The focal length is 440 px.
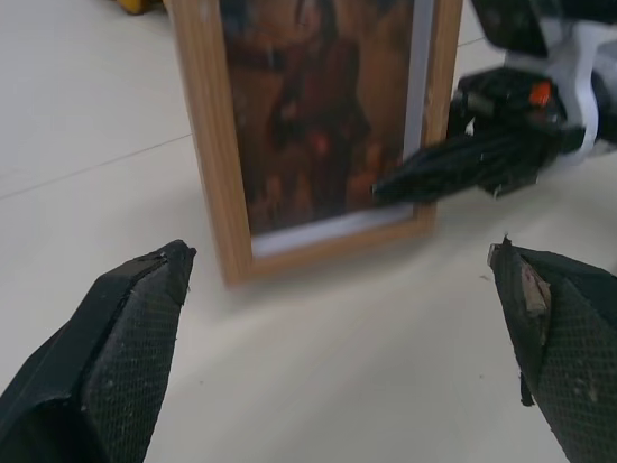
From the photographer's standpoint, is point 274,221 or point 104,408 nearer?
point 104,408

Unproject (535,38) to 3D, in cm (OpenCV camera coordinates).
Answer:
(10.4, -8.8, 19.9)

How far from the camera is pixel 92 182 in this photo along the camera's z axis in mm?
283

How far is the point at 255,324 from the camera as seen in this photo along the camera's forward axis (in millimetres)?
225

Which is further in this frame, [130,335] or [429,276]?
[429,276]

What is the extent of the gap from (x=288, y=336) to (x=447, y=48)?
153 millimetres

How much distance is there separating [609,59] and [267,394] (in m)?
0.241

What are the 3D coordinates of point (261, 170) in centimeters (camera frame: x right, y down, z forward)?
(-2.0, -2.6, 19.2)

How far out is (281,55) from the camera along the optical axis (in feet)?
0.558

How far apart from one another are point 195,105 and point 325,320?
0.405 feet

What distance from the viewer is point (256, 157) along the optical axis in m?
0.187

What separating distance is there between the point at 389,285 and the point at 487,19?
0.142m

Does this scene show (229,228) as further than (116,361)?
Yes

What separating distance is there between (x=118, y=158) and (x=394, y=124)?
0.631ft

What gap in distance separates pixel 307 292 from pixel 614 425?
0.179 metres

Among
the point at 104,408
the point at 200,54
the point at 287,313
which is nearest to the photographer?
the point at 104,408

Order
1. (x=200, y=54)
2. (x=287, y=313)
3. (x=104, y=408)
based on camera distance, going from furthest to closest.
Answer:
(x=287, y=313)
(x=200, y=54)
(x=104, y=408)

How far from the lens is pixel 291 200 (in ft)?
0.676

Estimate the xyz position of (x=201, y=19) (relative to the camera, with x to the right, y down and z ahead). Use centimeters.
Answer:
(-3.7, -7.3, 14.8)

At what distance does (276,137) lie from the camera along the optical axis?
0.613ft

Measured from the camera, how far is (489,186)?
213mm

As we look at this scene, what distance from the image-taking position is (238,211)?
0.631 ft

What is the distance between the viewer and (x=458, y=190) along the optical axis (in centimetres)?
20.7
